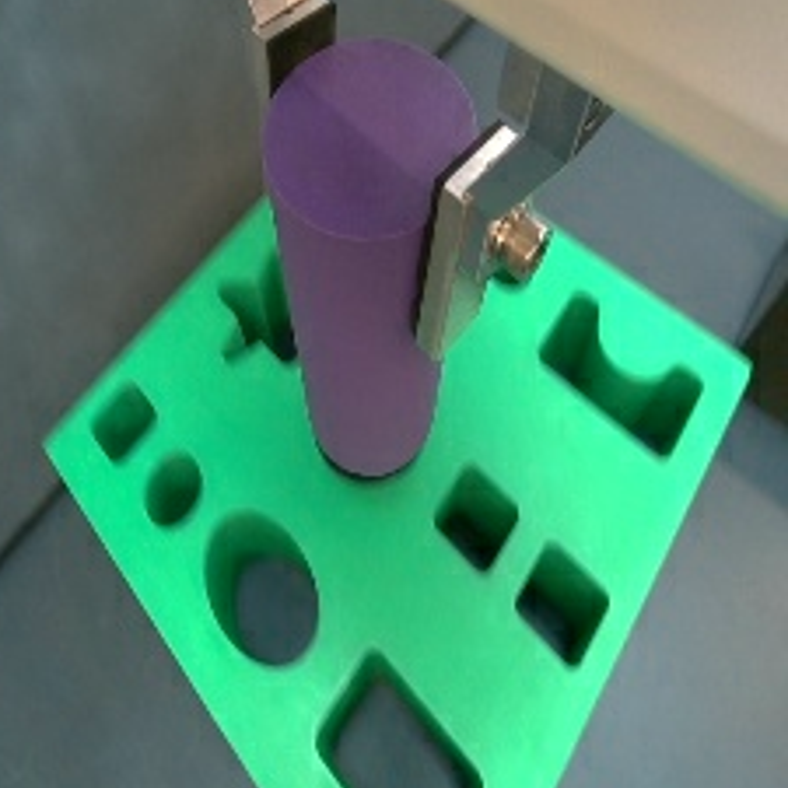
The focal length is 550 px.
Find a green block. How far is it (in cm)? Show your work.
Location: (495, 583)
Opposite edges: (112, 367), (635, 622)
Size in pixels = sqrt((635 - 112)**2 + (622 - 367)**2) = 582 px
Physical size ~ 23.8 cm
Distance = focal length * physical size / size in pixels = 550 * 23.8 / 582 = 22.5 cm
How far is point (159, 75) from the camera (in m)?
0.304
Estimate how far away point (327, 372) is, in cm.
15.3
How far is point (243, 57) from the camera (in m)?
0.326
